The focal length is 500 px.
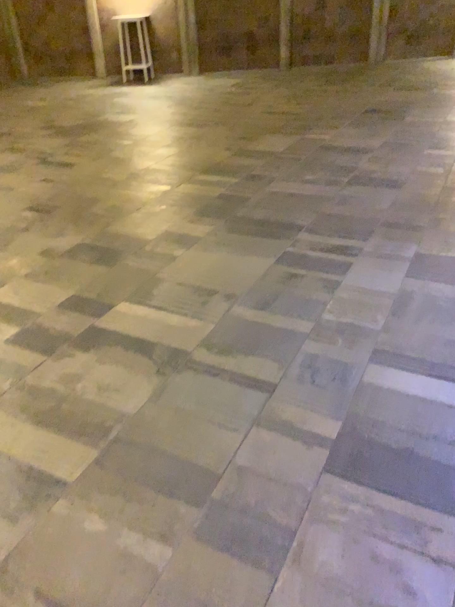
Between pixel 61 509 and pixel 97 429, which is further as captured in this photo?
pixel 97 429

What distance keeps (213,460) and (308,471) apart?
1.10 feet

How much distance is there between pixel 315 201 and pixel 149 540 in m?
3.09

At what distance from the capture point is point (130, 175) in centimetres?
493

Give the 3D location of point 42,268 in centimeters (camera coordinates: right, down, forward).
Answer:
(-118, -19, 323)

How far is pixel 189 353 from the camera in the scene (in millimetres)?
2367

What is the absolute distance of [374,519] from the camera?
1.57 metres

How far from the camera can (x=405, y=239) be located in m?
3.38

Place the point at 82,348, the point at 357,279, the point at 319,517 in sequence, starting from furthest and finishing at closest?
the point at 357,279, the point at 82,348, the point at 319,517

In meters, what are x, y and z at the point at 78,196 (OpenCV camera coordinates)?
(-1.31, -0.89, 4.46)

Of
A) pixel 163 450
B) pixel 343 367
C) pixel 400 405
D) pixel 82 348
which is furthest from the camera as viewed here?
pixel 82 348

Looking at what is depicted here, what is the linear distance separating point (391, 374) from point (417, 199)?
90.9 inches

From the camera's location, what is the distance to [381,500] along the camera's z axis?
1622mm

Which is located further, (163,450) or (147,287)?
(147,287)

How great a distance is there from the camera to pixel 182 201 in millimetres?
4203

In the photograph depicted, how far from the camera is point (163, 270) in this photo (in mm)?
3119

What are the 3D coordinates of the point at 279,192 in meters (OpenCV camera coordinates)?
(0.45, -0.89, 4.29)

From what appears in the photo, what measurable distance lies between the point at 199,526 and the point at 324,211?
2802mm

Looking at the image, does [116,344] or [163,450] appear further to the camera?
[116,344]

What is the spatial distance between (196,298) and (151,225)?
120 centimetres

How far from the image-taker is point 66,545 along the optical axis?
5.01 feet

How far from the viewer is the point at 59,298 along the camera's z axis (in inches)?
112

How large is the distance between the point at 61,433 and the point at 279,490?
2.82ft
